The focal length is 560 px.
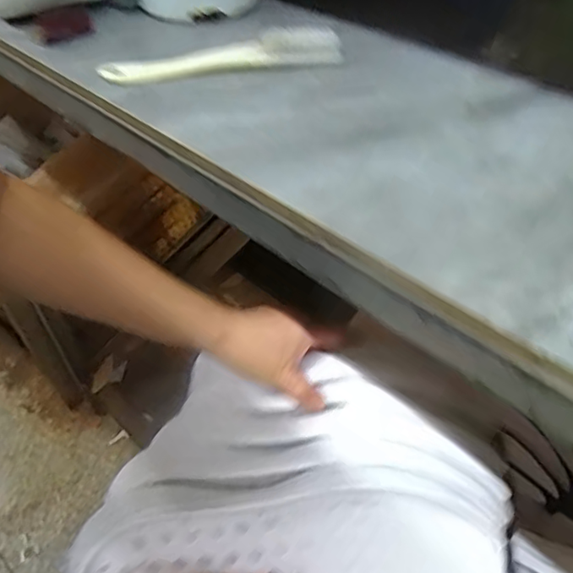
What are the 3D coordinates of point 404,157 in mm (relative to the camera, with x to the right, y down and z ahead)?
(67, -73, 318)

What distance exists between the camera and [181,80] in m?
0.383

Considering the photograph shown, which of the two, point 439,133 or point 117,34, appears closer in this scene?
point 439,133

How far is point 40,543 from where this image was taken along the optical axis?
3.670 feet

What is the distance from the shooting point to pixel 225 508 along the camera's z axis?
0.386 metres

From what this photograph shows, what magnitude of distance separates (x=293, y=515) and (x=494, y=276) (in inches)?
9.57

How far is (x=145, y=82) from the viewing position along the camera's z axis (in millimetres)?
384

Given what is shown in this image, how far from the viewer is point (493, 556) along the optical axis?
0.396 meters

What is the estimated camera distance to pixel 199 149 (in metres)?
0.329

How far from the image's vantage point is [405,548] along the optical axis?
40.1cm

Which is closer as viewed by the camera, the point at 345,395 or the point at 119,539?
the point at 119,539

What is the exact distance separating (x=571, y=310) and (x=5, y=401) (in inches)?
54.10

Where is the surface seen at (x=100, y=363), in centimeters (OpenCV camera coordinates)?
(-41.2, 17.2, 125.1)

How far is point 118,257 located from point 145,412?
872 millimetres

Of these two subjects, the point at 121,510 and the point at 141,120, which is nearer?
the point at 141,120

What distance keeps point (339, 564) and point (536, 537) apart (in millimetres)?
332

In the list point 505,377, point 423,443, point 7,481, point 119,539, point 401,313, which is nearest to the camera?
point 505,377

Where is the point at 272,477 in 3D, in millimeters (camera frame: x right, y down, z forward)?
(-10, 139, 410)

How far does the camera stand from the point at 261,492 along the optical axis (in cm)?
40.0

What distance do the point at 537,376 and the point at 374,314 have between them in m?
0.082

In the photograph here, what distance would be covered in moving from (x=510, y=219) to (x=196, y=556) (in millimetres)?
295

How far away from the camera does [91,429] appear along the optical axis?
4.162ft

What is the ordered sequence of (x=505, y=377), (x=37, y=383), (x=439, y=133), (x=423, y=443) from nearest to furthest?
(x=505, y=377), (x=439, y=133), (x=423, y=443), (x=37, y=383)
